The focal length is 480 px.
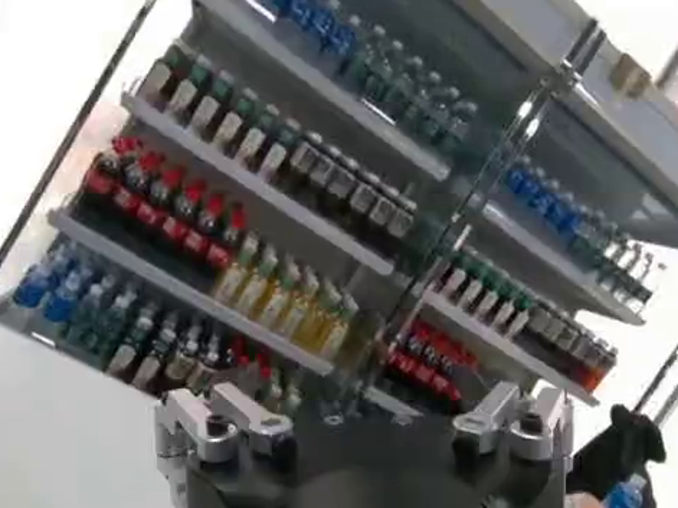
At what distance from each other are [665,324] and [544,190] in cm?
125.3

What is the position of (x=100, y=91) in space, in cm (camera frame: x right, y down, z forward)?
(-56.9, -38.7, 111.8)

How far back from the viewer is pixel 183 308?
1529 millimetres

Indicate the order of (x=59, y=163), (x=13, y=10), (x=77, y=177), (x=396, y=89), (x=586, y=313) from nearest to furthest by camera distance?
(x=59, y=163)
(x=77, y=177)
(x=396, y=89)
(x=13, y=10)
(x=586, y=313)

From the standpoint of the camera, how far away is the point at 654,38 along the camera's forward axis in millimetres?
2089

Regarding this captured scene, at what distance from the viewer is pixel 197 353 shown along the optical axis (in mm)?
1379

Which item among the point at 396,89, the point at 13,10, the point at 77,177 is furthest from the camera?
the point at 13,10

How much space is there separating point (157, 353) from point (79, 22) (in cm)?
123.5

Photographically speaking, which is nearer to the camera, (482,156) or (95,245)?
(95,245)

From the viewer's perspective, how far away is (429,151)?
4.946 feet

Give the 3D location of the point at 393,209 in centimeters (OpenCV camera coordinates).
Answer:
(16.9, -13.7, 147.7)

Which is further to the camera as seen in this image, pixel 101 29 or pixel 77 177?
pixel 101 29

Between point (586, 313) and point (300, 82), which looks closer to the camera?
point (300, 82)

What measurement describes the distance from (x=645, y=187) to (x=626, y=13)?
0.871 meters

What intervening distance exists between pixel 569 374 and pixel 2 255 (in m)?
1.827

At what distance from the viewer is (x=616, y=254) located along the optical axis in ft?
5.693

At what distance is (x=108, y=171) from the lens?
1241 millimetres

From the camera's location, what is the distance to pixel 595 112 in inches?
57.06

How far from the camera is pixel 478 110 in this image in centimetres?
152.0

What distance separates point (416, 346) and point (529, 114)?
0.777 metres

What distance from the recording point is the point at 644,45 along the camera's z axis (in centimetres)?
208.6

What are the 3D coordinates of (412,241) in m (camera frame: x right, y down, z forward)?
(0.224, -0.039, 1.455)

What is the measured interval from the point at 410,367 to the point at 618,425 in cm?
66.1
